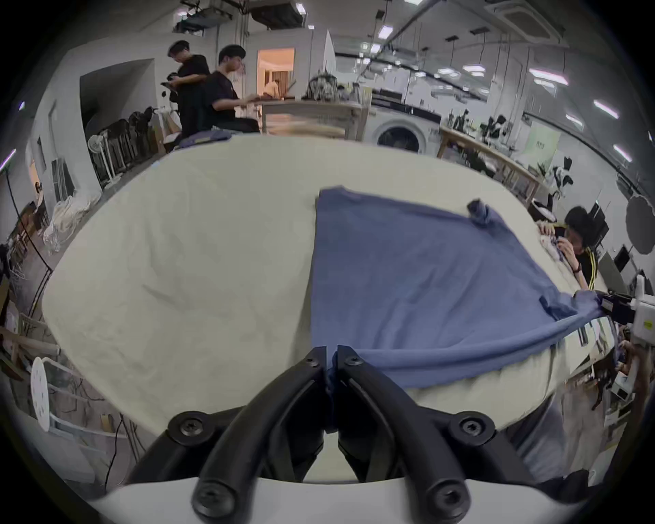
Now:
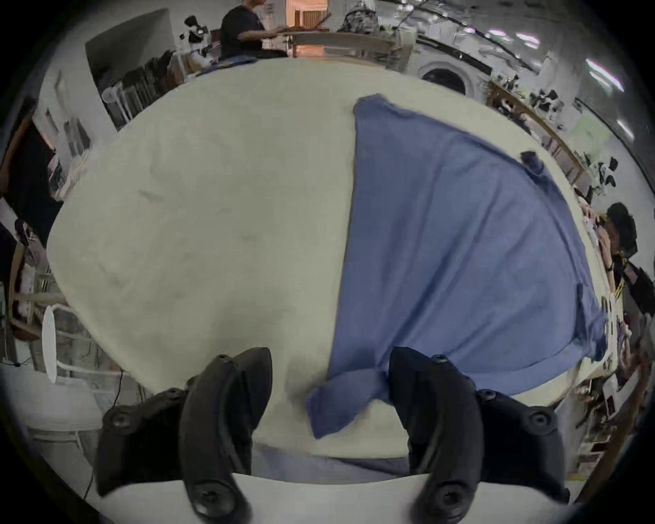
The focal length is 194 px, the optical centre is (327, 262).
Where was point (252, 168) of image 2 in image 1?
[240, 271]
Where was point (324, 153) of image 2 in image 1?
[294, 255]
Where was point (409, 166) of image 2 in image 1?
[361, 256]
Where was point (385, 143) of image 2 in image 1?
[341, 236]
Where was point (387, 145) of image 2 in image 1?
[343, 238]
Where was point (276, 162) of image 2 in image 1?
[258, 266]
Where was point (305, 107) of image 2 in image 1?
[276, 204]
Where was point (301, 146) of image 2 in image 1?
[275, 249]
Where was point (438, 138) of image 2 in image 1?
[387, 217]
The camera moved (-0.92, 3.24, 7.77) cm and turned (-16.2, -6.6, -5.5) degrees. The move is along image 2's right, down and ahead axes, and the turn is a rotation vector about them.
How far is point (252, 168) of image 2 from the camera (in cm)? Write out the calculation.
Match in image 1: (240, 271)
Lens distortion: too large to triangulate
Estimated depth: about 19.2 cm
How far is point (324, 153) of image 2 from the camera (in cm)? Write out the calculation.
Match in image 1: (294, 255)
Lens distortion: too large to triangulate
Estimated depth: about 20.8 cm
